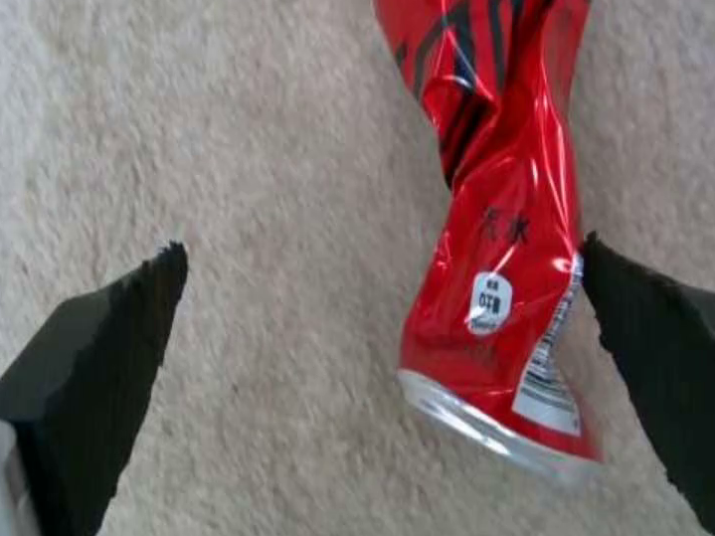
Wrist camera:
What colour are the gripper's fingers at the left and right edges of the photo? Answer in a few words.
Black

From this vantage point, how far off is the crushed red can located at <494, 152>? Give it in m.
Approximately 0.118 metres

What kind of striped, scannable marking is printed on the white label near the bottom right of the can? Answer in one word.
Barcode

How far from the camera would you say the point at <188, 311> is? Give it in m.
Approximately 0.201 metres

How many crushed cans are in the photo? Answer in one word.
One

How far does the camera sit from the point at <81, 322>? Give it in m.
Approximately 0.087 metres

